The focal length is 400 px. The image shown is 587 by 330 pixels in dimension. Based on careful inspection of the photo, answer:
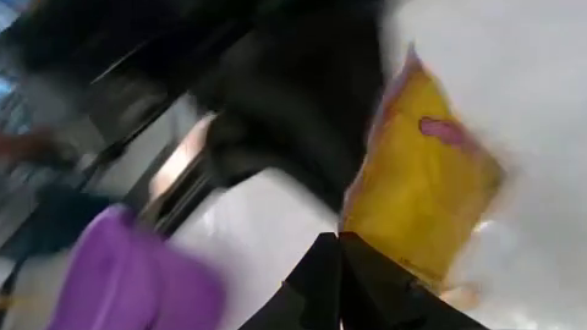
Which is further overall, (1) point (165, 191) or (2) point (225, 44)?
(1) point (165, 191)

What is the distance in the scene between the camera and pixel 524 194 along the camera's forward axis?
0.811 feet

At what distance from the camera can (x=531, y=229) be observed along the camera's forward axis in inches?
9.28

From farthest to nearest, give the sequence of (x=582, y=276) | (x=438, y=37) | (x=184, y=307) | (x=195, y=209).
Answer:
(x=195, y=209) > (x=184, y=307) > (x=438, y=37) > (x=582, y=276)

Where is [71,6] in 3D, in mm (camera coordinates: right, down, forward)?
(-66, -47, 121)

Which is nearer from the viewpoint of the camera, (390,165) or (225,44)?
(390,165)

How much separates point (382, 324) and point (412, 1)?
0.392 m

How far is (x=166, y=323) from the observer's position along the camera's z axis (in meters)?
0.375

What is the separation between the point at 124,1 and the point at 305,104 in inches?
2.61

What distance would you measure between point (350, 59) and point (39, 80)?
99 mm

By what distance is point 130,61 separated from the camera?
137mm

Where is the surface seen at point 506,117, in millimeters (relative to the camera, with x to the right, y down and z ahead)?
(151, -33, 275)

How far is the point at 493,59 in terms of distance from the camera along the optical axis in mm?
301

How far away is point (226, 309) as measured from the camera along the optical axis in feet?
1.420

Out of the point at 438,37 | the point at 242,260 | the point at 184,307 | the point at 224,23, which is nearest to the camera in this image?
the point at 224,23

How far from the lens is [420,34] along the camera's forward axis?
0.369m

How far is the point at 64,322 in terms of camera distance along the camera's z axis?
1.404 ft

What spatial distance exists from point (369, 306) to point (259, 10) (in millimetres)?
111

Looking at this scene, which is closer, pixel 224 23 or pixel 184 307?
pixel 224 23

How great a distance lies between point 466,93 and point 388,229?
0.227 metres

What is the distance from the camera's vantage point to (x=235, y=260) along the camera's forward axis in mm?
458

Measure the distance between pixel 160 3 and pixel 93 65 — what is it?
3.0 centimetres

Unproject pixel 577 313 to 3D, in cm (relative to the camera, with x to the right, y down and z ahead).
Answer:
(15.3, 8.0, 20.3)
